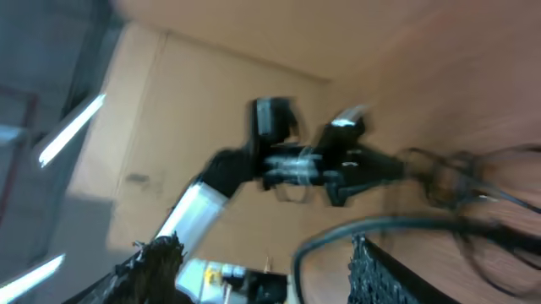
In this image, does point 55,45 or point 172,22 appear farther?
point 55,45

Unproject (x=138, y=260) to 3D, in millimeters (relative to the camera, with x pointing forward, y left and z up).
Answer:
(71, 34, -29)

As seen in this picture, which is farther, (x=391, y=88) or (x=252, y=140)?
(x=391, y=88)

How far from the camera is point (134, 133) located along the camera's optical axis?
99.9cm

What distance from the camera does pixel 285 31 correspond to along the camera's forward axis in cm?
81.0

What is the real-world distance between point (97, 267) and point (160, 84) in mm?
3314

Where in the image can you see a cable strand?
[338,230]

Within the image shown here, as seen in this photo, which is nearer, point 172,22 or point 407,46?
point 407,46

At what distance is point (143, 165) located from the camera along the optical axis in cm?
99.0

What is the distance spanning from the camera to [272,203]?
1032 mm

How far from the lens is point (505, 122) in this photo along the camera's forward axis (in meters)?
0.354

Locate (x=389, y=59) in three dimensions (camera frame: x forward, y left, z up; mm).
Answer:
(658, -293, 220)

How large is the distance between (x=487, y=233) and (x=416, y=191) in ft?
0.462

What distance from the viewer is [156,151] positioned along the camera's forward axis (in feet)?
3.282

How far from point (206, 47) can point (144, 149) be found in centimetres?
45.0

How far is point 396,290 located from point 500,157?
1.293ft

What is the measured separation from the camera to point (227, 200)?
0.384 m

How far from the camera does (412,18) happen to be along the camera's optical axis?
1.963 feet
